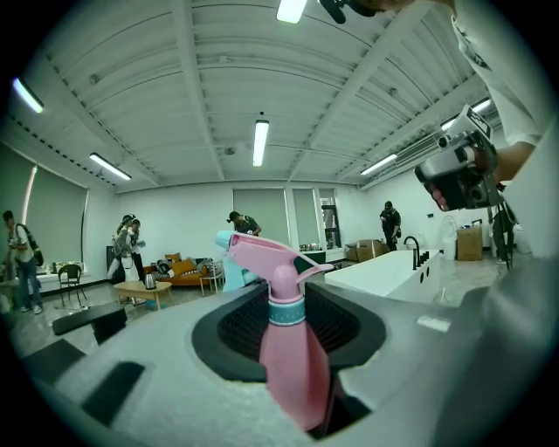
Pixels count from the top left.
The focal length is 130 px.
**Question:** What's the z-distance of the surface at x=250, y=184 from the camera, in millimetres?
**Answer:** 3831mm.

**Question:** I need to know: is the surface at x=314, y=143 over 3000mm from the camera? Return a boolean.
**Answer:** False

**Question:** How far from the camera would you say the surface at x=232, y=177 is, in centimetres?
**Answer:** About 347.2cm from the camera.

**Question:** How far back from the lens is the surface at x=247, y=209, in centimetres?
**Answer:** Around 379.7cm.

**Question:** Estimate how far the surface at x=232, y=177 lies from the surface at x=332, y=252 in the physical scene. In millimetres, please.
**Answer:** About 3888mm apart.

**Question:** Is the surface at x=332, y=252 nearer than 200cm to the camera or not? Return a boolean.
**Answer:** False

